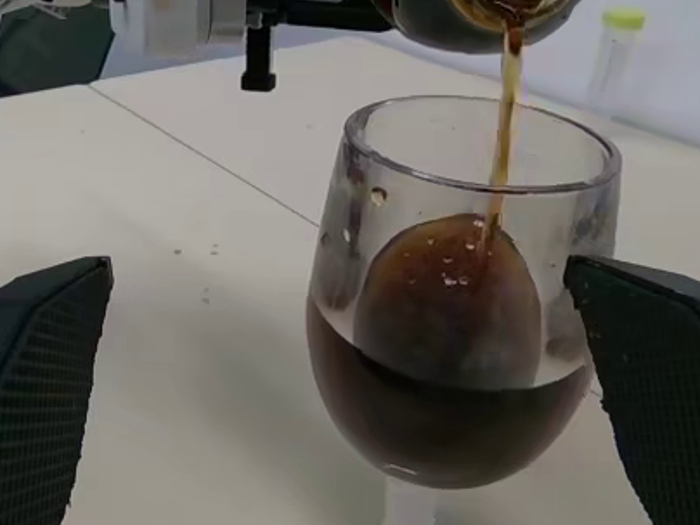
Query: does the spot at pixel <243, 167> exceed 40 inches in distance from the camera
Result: No.
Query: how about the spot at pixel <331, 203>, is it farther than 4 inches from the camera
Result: Yes.
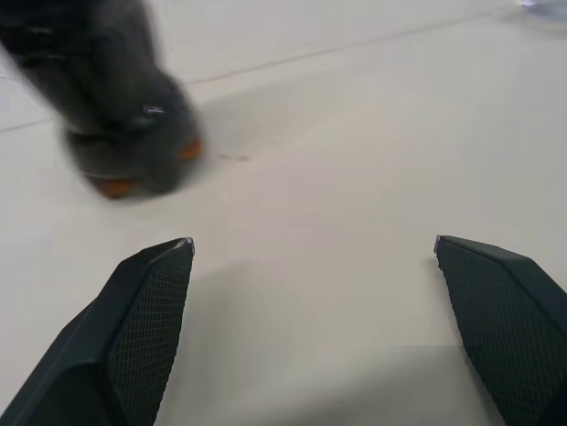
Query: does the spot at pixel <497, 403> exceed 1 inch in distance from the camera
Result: Yes.
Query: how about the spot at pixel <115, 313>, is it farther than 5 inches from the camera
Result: No.
